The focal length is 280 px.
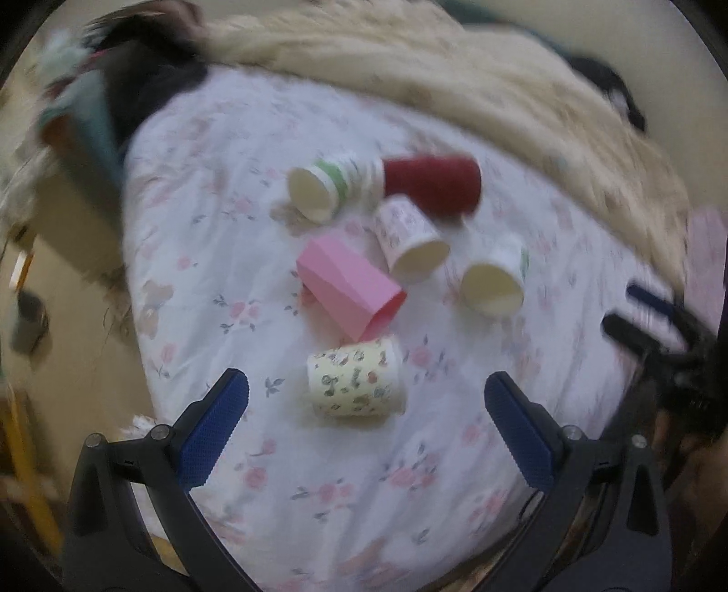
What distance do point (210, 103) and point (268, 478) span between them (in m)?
0.677

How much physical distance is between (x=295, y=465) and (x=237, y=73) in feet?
2.862

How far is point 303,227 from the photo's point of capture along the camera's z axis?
0.339 m

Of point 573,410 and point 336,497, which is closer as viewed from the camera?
point 336,497

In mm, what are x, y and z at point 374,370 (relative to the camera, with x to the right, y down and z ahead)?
(7, 62, 218)

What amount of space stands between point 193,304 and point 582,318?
52.0 centimetres

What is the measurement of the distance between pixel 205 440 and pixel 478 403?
280mm

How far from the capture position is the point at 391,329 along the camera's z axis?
305mm

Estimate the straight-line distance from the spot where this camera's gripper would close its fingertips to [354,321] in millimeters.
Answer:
112

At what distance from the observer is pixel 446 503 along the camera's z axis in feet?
0.708

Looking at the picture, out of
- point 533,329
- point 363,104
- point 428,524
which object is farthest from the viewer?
point 363,104

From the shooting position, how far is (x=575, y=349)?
307 mm

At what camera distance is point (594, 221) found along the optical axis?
0.416 meters

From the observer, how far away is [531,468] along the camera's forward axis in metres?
0.063

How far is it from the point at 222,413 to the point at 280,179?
0.363 meters

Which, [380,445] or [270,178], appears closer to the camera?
[380,445]

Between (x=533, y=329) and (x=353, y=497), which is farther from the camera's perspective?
(x=533, y=329)

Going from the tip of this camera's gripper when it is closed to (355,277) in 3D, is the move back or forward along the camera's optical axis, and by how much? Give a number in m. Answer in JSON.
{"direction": "forward", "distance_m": 0.127}

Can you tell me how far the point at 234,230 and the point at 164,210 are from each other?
12.5 cm

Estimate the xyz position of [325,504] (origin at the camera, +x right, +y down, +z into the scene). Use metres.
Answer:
(-0.037, 0.196, 0.204)

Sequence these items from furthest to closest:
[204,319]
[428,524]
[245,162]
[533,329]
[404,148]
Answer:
[404,148] > [245,162] > [533,329] > [204,319] > [428,524]

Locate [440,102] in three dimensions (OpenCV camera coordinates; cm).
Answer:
(14.0, -35.9, 42.8)

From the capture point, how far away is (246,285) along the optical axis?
29.9 cm

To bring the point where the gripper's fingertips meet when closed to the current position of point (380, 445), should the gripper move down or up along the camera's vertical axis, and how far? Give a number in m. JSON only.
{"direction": "down", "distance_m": 0.114}

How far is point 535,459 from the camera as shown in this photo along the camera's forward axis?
0.063 m

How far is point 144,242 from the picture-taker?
11.04 inches

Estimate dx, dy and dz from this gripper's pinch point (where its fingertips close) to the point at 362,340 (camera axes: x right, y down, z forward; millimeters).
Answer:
(-3, 7, 114)
